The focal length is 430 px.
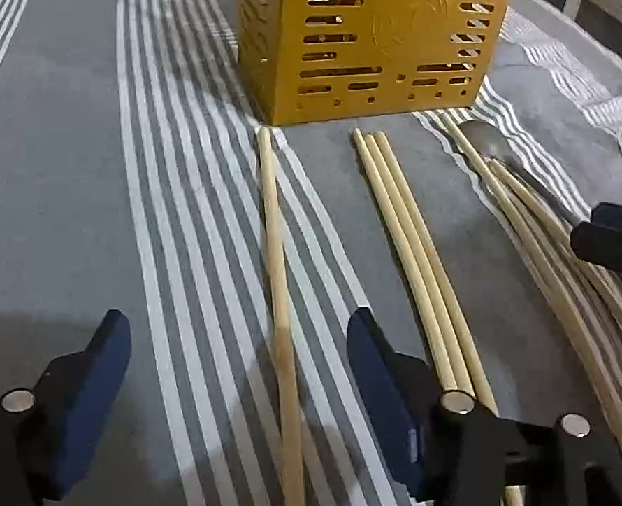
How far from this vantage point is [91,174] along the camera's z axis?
0.18 meters

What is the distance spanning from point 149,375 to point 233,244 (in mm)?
64

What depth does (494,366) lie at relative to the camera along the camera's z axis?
0.16 m

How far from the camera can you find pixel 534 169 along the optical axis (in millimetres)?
235

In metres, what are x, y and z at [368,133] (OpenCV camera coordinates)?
(0.032, -0.064, 0.227)

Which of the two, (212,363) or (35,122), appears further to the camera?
(35,122)

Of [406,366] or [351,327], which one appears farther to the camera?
[351,327]

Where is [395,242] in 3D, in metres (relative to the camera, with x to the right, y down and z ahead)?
(0.037, -0.004, 0.187)

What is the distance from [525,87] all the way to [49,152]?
33.3 centimetres

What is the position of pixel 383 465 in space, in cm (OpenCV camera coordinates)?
(2.7, 7.2, 13.3)

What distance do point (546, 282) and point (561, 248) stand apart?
0.096 ft

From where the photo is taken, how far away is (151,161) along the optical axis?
0.19 meters

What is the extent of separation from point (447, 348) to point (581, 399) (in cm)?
7.4

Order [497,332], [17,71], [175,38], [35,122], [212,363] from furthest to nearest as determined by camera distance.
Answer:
[175,38] → [17,71] → [35,122] → [497,332] → [212,363]

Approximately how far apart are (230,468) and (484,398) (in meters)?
0.10

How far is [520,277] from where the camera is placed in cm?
18.9

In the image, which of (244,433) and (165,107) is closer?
(244,433)

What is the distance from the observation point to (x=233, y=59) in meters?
0.26

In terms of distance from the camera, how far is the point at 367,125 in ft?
0.77

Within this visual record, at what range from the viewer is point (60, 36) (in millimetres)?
248

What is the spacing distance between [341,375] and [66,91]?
0.22 metres

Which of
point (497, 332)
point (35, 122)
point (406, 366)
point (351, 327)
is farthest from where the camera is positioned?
point (35, 122)

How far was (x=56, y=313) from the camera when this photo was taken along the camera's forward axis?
139 millimetres
